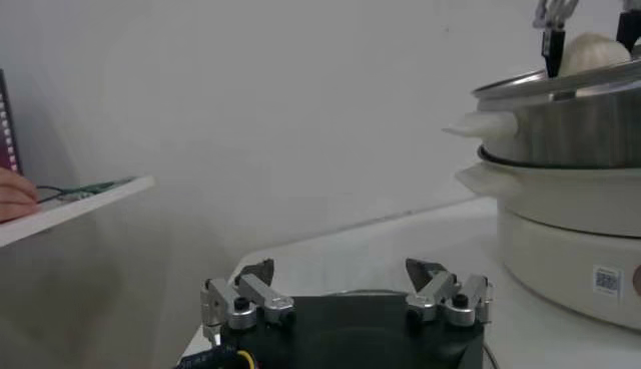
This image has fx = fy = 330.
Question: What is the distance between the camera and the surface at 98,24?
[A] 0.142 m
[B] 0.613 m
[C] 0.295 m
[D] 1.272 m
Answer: [B]

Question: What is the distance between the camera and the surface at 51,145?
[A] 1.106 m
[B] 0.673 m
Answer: [B]

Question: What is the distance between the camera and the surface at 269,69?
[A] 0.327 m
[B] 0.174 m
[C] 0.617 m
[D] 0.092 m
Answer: [C]

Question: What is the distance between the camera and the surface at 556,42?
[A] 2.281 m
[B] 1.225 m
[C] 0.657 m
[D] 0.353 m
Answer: [D]

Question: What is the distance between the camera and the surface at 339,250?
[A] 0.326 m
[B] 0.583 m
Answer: [B]

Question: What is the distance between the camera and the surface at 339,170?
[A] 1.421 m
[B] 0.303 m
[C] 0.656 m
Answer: [C]

